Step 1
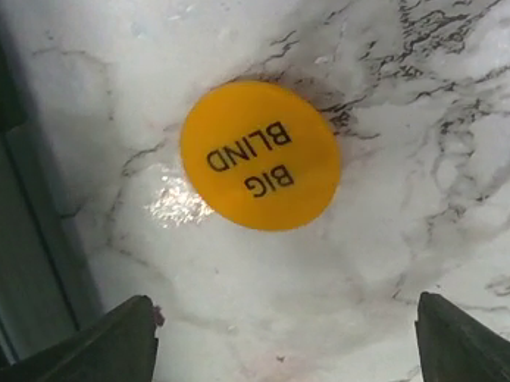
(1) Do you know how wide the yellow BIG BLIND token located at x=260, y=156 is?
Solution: 0.048 meters
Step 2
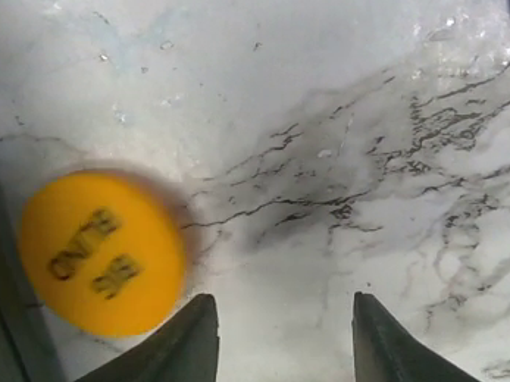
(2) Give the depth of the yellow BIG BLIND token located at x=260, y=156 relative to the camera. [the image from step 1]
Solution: That's 0.165 meters.
